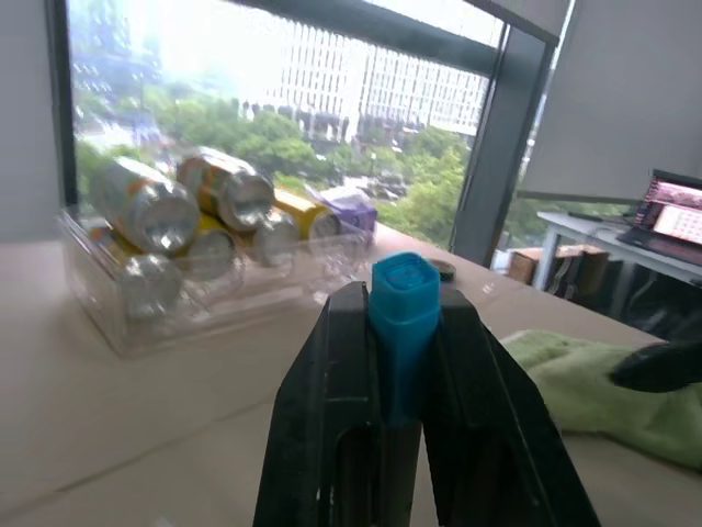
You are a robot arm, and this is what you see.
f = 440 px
Along the viewing direction, how far away is the spot at pixel 190,344?
Depth: 0.363 metres.
Which one is less deep in the scene, the can tray near 163,296 or the spot at pixel 491,58?
That's the can tray near 163,296.
does the camera sit more than 0.98 metres from the spot at pixel 202,195
No.
